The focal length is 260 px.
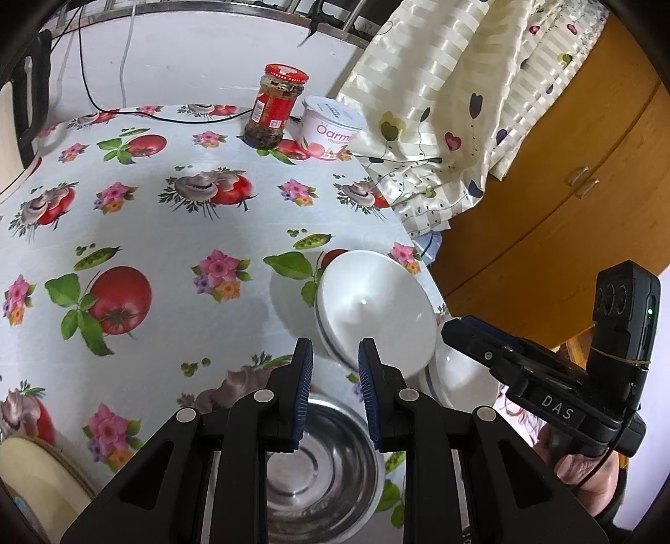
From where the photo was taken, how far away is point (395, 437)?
65 mm

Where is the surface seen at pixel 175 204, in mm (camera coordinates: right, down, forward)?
(-178, -87, 242)

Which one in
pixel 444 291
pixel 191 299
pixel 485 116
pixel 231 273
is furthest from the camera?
pixel 444 291

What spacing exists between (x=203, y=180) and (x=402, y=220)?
1.477 ft

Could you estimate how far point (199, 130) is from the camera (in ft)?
1.070

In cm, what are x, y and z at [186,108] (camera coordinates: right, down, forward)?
(-27.4, -32.4, 34.3)

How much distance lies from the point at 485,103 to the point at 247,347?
0.593 m

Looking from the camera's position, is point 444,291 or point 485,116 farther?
point 444,291

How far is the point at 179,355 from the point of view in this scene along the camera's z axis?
17.4 cm

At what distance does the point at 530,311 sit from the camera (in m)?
0.711

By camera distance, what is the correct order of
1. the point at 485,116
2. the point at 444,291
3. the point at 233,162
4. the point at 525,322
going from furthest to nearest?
the point at 444,291 → the point at 525,322 → the point at 485,116 → the point at 233,162

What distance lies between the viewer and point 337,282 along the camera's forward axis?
19.6cm

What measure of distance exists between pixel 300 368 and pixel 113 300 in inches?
7.62

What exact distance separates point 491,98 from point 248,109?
49.2cm

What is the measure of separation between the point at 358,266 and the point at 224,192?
191 millimetres

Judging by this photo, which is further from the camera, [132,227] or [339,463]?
[132,227]

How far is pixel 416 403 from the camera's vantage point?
0.237 feet

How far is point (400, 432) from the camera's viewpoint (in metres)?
0.066

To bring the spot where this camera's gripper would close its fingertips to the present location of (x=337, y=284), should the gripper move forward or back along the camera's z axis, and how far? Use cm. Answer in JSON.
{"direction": "forward", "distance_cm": 6.6}

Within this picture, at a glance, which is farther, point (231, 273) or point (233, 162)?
point (233, 162)

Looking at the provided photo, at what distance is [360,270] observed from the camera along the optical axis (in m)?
0.220

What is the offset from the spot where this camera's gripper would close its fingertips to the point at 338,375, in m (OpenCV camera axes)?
(0.005, 0.053, 0.096)

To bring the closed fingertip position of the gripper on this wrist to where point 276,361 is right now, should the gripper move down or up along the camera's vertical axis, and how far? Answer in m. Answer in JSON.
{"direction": "down", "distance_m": 0.034}

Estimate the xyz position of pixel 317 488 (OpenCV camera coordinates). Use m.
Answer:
(-0.013, 0.171, 0.162)

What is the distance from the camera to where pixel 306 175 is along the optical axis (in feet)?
1.205

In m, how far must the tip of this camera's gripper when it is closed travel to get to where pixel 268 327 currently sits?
0.109

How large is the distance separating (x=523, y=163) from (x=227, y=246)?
0.961 m
